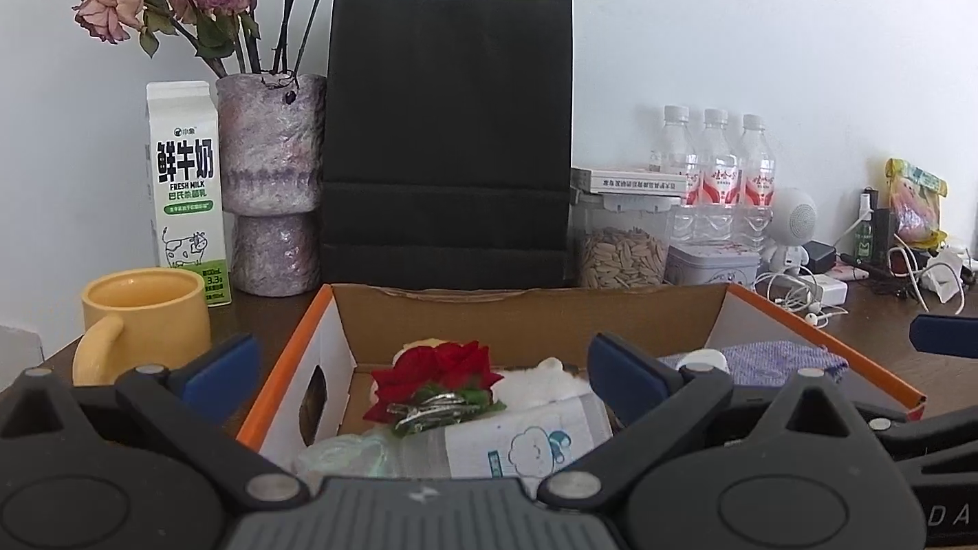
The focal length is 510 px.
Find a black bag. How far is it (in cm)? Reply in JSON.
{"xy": [448, 118], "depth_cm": 51.3}
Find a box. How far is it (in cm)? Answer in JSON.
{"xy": [185, 159], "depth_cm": 46.7}
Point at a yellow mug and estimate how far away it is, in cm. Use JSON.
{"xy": [143, 317], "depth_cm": 28.7}
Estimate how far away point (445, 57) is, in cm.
50.8
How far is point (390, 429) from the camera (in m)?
0.196
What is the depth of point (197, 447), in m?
0.066
